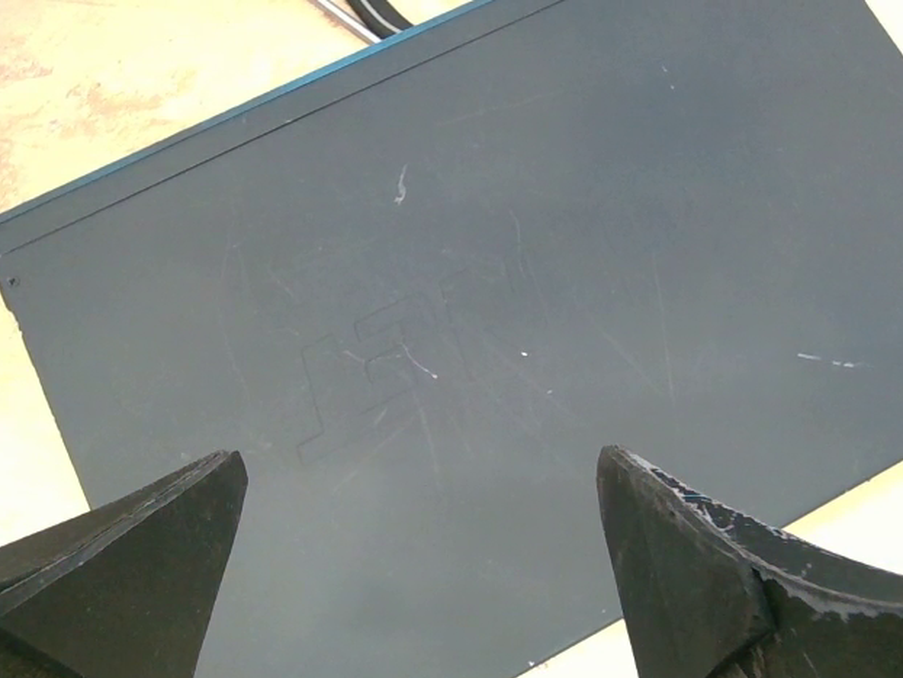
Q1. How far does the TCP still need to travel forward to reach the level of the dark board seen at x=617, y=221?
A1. about 16.2cm

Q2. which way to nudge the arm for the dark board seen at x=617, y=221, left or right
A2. right

